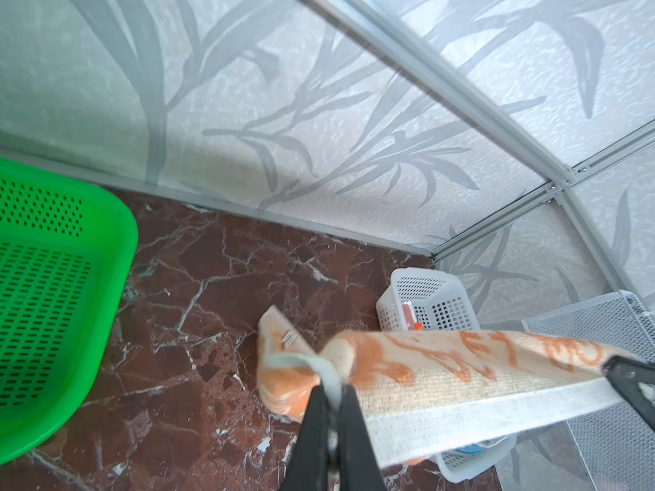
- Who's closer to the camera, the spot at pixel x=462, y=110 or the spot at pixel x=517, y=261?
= spot at pixel x=462, y=110
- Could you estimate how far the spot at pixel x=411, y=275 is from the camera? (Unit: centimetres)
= 61.9
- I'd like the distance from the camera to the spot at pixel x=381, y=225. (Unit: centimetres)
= 75.8
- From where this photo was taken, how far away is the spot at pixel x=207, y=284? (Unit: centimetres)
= 46.7
